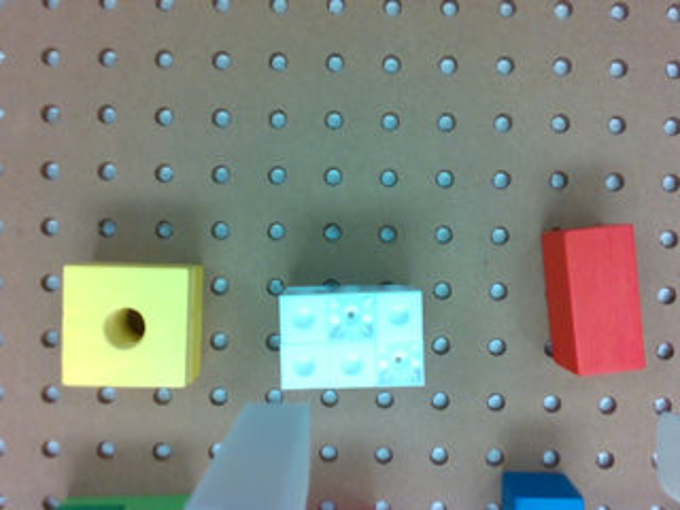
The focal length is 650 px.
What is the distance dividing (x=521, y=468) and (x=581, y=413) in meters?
0.036

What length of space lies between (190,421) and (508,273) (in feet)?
0.514

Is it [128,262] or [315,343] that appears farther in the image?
[128,262]

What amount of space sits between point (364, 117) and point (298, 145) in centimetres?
3.2

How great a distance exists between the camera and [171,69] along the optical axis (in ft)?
0.947

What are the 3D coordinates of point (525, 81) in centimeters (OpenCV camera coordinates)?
(8.1, -7.6, 28.8)

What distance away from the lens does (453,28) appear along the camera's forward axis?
288mm

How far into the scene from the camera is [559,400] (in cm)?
29.3

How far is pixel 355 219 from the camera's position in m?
0.290

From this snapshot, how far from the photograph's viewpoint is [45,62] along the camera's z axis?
28.9 cm

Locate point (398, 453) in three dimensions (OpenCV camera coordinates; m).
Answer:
(0.025, 0.090, 0.293)

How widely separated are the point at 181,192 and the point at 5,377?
4.47 inches

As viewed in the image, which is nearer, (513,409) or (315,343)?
(315,343)

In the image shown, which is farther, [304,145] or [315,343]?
[304,145]

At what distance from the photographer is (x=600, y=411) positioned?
0.293m

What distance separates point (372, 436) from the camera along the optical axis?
293 mm

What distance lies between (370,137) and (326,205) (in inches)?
1.42

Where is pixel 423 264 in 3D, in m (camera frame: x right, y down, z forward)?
(0.037, 0.005, 0.290)

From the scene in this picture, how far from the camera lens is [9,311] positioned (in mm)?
292

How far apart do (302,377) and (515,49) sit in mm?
169

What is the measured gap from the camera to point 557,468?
0.293 metres
